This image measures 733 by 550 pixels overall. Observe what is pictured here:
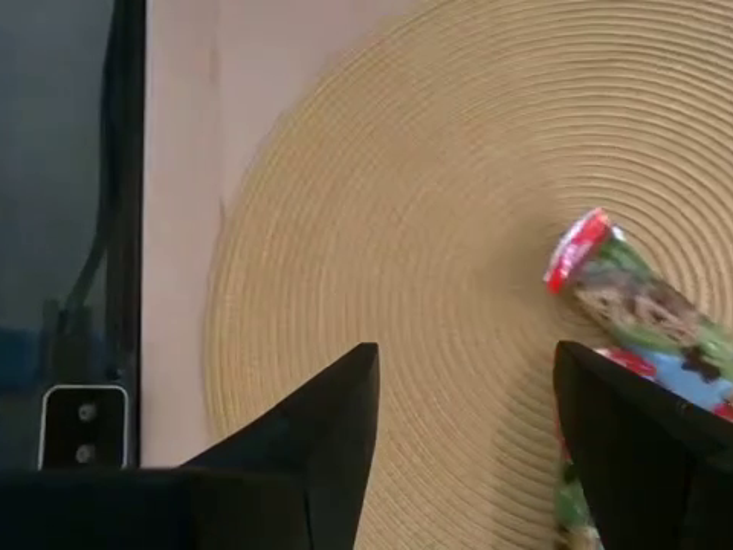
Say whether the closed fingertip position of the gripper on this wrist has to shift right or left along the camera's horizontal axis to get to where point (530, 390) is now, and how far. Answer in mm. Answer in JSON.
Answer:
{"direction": "right", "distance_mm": 54}

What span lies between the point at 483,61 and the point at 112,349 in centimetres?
26.0

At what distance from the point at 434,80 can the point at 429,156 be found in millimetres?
46

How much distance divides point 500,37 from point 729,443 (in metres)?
0.259

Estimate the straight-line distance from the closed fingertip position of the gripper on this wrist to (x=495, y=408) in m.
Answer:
0.129

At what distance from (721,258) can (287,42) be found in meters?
0.268

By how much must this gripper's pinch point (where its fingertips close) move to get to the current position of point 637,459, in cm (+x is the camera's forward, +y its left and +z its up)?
(-4.1, -1.7, -0.8)

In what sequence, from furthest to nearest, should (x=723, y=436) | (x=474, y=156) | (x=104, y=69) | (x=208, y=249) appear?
1. (x=104, y=69)
2. (x=208, y=249)
3. (x=474, y=156)
4. (x=723, y=436)

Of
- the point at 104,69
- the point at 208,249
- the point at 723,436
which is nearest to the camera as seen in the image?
the point at 723,436

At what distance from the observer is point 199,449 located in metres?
0.267

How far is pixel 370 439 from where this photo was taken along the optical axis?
0.092m

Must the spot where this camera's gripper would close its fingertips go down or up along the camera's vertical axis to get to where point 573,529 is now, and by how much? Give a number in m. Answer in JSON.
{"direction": "down", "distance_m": 0.081}

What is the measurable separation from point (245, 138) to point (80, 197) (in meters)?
0.111

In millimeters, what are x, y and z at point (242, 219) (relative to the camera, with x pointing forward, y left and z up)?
(285, 68, 31)

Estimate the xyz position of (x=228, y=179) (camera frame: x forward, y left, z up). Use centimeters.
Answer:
(29.6, 7.9, 5.5)

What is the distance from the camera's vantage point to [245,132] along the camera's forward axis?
0.982 ft

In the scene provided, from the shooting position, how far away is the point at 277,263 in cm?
27.2

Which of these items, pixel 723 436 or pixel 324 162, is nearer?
pixel 723 436

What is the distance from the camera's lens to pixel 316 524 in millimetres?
64

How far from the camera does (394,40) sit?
28.4cm

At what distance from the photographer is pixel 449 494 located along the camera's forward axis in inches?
8.69

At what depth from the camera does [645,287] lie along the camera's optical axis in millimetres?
201

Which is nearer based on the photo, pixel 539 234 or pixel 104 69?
pixel 539 234

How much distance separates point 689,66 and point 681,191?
0.223ft

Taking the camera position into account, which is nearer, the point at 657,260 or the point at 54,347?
the point at 657,260

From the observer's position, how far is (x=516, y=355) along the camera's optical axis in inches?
8.88

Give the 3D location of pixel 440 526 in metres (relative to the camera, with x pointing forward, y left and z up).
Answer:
(0.219, -0.034, -0.113)
